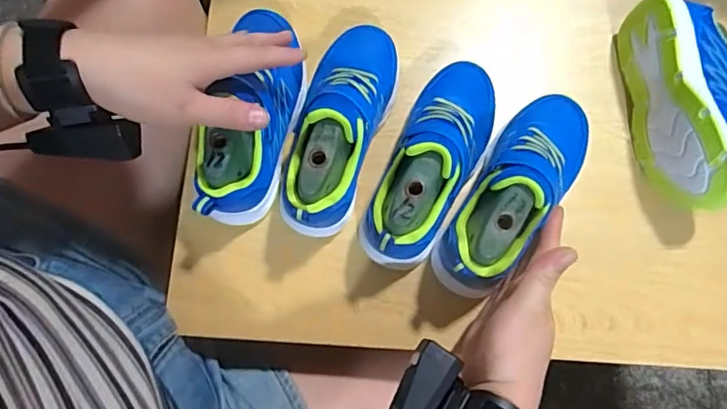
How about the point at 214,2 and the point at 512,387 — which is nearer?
the point at 512,387

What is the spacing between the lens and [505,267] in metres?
0.404

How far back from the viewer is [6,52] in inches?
12.39

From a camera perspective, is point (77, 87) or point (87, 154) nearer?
point (77, 87)

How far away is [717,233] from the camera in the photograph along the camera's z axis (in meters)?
0.476

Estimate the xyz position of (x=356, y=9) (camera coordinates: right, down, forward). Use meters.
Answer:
(-0.008, -0.204, 0.527)

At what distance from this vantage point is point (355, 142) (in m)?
0.422

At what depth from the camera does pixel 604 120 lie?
0.497 meters

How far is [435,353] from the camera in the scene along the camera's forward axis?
1.192 feet

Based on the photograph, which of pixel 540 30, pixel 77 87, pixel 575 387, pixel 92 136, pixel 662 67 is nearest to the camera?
pixel 77 87

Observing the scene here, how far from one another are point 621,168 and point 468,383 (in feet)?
0.880

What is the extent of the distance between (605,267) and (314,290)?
0.271m

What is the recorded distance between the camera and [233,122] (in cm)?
37.4

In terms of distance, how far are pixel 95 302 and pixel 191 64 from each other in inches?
7.20

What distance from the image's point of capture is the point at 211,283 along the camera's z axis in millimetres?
463

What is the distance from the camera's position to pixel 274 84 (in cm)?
45.4

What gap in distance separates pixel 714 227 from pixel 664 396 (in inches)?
35.10

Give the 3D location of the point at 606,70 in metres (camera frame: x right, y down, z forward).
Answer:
(0.249, -0.137, 0.514)

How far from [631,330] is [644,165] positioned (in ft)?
0.518

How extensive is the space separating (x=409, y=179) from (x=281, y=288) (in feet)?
0.529

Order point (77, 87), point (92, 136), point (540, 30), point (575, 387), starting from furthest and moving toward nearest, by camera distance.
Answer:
1. point (575, 387)
2. point (540, 30)
3. point (92, 136)
4. point (77, 87)

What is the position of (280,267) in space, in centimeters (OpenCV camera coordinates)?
(-7.7, 5.9, 46.6)

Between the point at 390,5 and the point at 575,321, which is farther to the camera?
the point at 390,5
